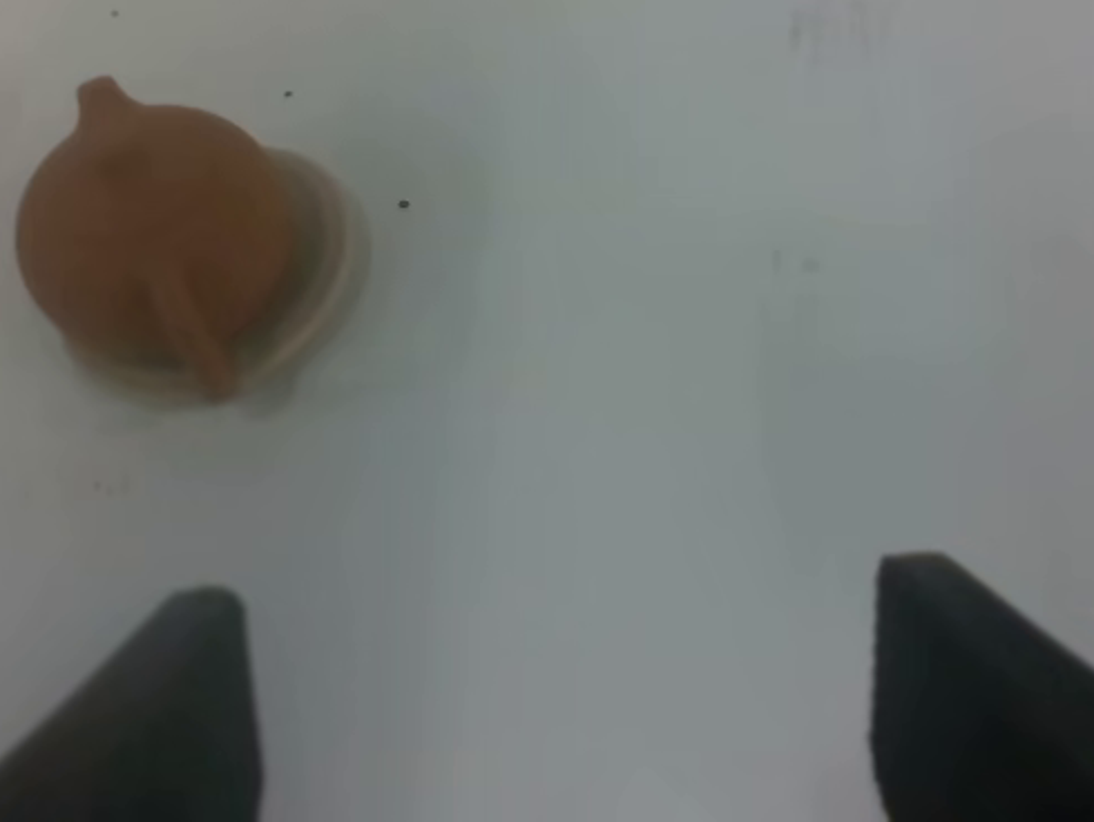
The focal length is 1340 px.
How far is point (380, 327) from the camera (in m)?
0.458
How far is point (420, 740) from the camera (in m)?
0.366
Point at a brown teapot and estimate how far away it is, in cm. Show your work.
Position in the image: (146, 228)
Opposite edges: (104, 356), (214, 114)
Size in the image = sqrt((214 - 104)^2 + (356 - 114)^2) = 266 px
Physical size ≈ 8.9 cm
Depth = focal length * physical size / size in the image = 1340 * 8.9 / 266 = 44.8 cm
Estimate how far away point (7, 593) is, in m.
0.429
